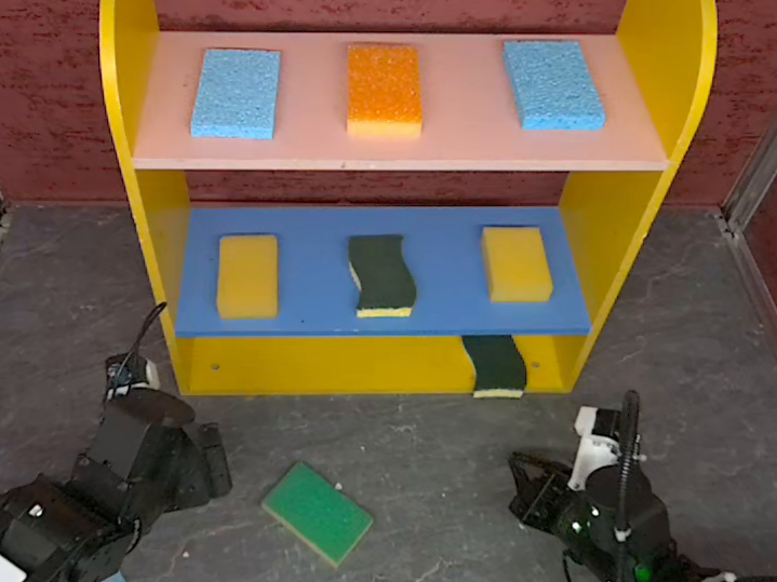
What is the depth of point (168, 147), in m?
0.725
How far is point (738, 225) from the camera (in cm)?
127.0
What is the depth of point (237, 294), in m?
0.924
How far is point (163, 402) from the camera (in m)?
0.623
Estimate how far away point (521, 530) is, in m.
0.913
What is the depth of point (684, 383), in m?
1.040
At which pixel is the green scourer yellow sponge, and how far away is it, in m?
(316, 509), 0.908 m
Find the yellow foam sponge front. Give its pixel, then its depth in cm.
(519, 270), 93.8 cm
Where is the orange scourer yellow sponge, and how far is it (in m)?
(384, 79), 0.753 m
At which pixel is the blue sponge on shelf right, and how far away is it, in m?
(552, 86), 0.758 m
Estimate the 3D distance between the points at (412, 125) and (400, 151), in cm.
2.7
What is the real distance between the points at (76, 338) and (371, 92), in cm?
58.2
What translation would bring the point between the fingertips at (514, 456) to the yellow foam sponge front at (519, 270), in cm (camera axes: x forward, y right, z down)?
3.3, 1.3, -21.6
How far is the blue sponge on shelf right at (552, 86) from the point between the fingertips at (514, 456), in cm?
41.8
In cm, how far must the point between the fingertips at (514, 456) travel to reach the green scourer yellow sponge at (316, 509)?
23.8
